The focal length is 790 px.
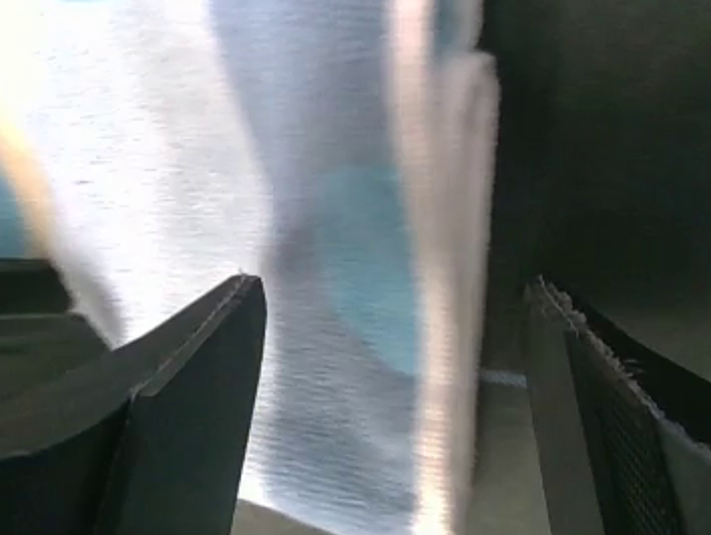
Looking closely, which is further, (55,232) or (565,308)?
(55,232)

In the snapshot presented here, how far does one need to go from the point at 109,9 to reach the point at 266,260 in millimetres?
55

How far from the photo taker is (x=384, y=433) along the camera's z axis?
15.7cm

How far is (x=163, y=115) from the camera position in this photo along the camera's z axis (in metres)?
0.15

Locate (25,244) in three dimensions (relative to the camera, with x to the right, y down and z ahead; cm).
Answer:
(-7.6, -0.6, 18.7)

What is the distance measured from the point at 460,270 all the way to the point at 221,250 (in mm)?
50

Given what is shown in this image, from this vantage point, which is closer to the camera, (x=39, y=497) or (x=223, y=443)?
(x=39, y=497)

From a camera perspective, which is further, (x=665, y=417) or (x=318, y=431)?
(x=318, y=431)

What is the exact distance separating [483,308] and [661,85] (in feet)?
0.18

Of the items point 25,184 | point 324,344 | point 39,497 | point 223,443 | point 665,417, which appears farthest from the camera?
point 25,184

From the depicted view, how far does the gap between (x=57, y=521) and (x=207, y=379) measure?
0.147 feet

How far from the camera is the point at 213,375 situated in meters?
0.11

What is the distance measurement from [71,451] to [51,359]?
0.10 meters

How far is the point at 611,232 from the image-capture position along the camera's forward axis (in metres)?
0.14

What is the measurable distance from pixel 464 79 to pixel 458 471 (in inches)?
3.05

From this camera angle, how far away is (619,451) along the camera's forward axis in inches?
3.52

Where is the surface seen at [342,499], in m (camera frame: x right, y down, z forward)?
(-0.002, 0.047, 0.164)

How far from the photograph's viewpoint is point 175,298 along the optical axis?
169 mm

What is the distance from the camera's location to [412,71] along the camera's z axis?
0.403ft

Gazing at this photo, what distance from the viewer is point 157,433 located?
0.09m

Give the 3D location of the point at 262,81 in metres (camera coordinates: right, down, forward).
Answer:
(-0.016, -0.033, 0.137)

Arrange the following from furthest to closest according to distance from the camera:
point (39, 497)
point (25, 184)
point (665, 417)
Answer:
point (25, 184) > point (665, 417) > point (39, 497)

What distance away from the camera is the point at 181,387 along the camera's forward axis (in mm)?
99
